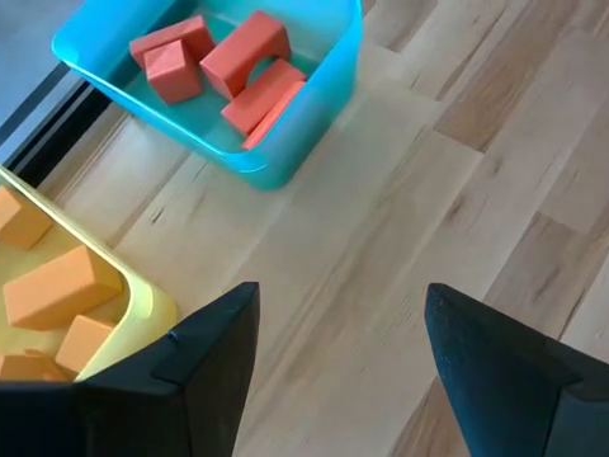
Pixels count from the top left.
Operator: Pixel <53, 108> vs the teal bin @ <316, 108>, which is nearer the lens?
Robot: The teal bin @ <316, 108>
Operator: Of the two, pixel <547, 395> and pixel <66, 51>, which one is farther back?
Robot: Pixel <66, 51>
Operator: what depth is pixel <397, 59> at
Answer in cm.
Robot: About 30.0 cm
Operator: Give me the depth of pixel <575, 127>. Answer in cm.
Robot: About 25.6 cm
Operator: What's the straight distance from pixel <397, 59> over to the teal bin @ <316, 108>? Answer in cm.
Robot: About 9.2 cm
